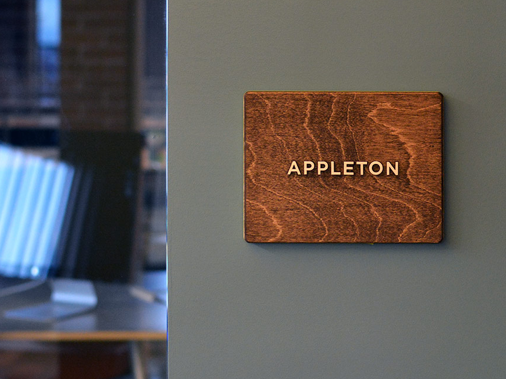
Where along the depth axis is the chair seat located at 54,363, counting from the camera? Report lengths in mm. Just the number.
2806

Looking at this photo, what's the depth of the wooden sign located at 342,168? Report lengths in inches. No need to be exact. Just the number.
48

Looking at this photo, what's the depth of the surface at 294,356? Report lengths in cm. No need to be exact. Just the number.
123

